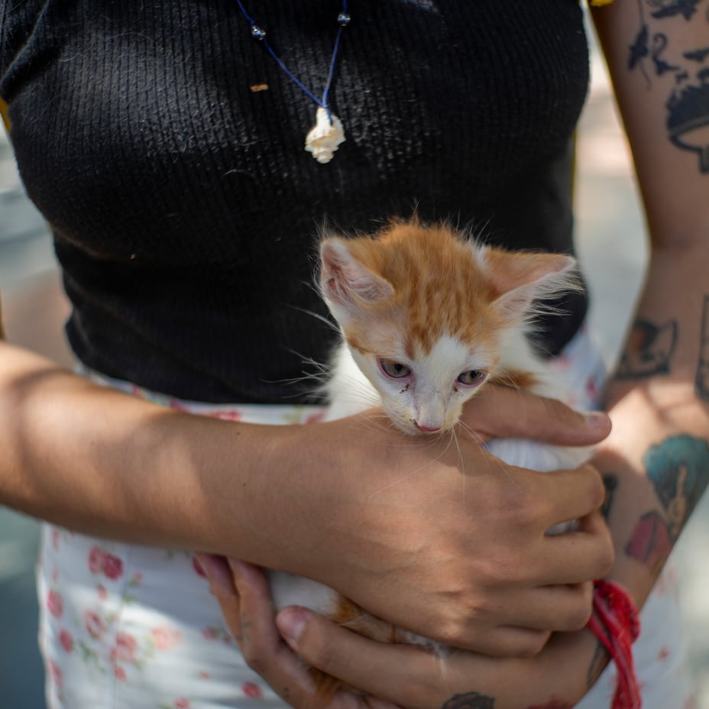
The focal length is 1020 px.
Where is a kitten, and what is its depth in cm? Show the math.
Location: (431, 357)
Edges: (328, 691), (464, 236)
Span in pixels = √((464 − 328)² + (691 − 236)²) = 475 px
Actual span ≈ 22.0 cm
Distance from the camera = focal length × actual span ÷ span in pixels = 1020 × 22.0 ÷ 475 = 47.2 cm
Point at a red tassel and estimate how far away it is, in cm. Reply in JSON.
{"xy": [617, 645], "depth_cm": 47.6}
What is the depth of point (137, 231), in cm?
45.8
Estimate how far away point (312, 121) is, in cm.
45.9
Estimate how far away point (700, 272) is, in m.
0.527
